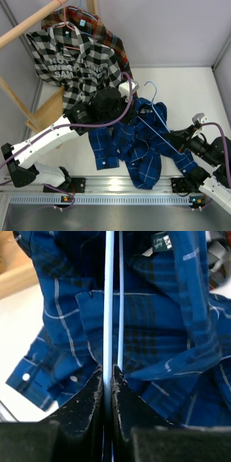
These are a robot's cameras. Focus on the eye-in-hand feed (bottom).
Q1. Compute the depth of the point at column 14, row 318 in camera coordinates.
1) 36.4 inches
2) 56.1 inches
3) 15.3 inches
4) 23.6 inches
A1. 4

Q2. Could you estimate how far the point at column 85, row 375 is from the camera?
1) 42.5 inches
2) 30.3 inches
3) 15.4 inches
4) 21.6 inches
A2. 3

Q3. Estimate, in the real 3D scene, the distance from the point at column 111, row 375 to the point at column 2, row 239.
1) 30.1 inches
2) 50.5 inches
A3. 1

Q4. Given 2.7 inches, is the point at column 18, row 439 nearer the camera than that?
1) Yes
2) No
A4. 1

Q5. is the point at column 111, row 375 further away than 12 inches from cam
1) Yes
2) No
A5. 2

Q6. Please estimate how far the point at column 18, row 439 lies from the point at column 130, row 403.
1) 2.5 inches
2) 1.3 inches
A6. 1

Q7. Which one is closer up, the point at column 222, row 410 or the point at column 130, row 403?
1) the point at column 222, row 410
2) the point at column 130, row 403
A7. 2

